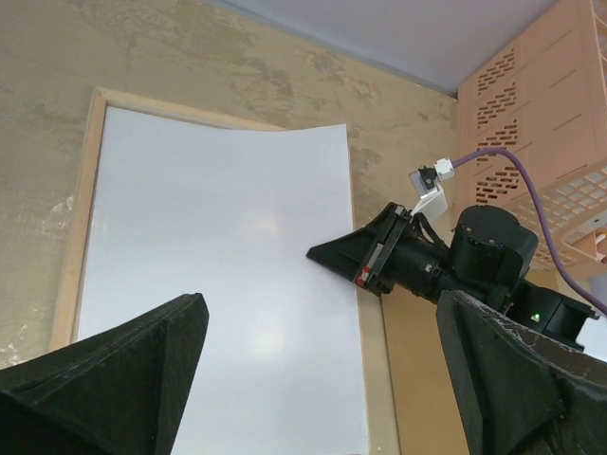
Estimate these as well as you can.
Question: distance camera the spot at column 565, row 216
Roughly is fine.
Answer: The spot at column 565, row 216 sits about 57 cm away.

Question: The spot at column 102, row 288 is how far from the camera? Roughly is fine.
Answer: Roughly 44 cm.

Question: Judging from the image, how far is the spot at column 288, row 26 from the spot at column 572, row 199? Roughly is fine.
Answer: 51 cm or so.

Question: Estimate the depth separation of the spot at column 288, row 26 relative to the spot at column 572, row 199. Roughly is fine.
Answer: Looks like 14 cm.

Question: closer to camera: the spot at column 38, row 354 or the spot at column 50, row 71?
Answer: The spot at column 38, row 354 is the nearer one.

